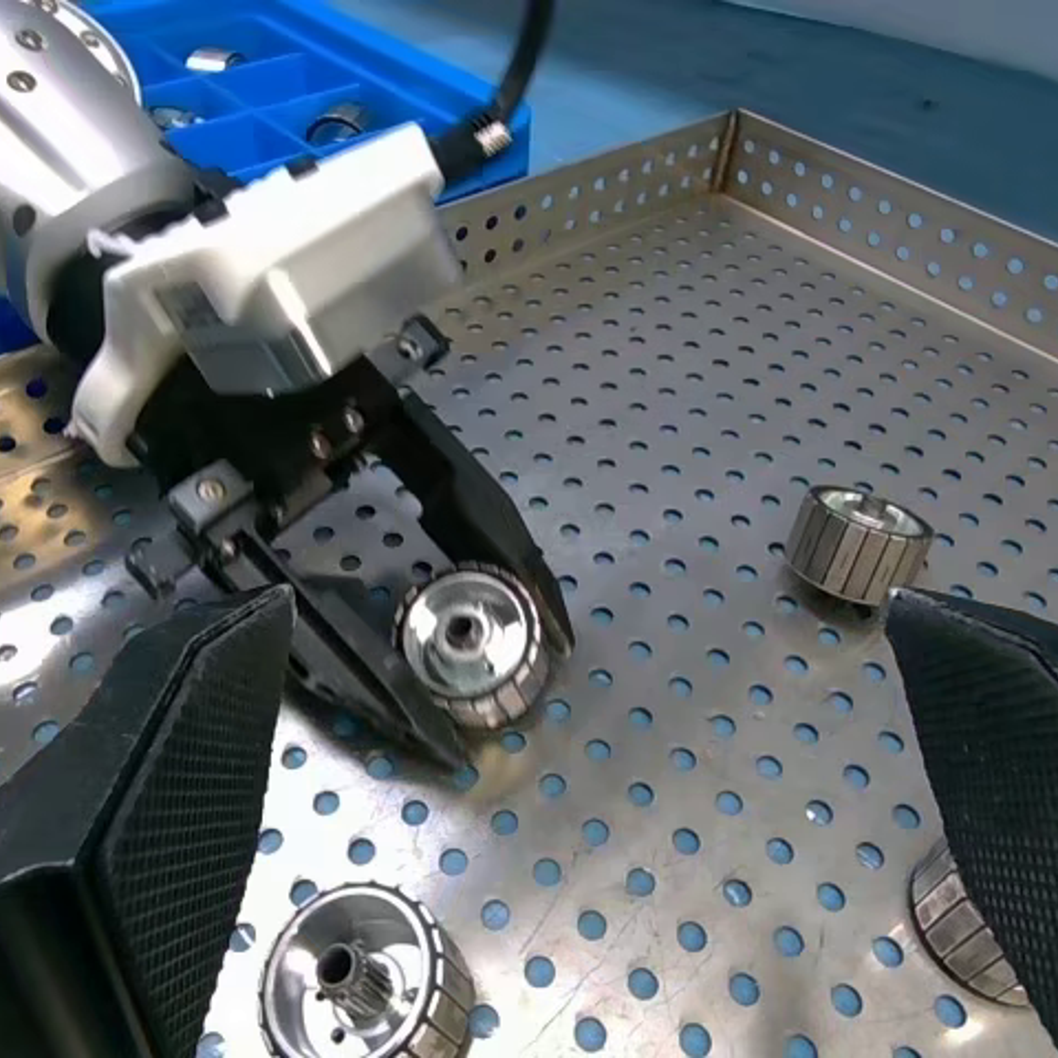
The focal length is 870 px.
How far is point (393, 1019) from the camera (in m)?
0.163
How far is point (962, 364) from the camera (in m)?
0.327
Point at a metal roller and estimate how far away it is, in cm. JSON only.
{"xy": [856, 545], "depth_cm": 22.8}
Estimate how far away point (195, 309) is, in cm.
15.0
